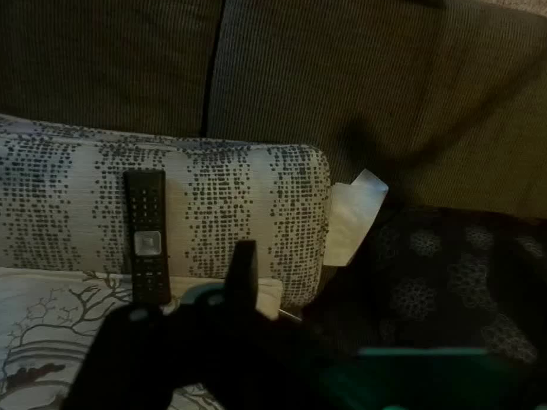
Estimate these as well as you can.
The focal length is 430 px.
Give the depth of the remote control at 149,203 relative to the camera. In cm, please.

56.4

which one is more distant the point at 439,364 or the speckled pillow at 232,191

speckled pillow at 232,191

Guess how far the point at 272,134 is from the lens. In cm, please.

73.0

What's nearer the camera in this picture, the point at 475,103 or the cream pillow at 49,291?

cream pillow at 49,291

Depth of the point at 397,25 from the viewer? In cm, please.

68.6

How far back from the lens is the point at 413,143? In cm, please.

75.7

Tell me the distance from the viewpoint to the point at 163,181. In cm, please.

57.7

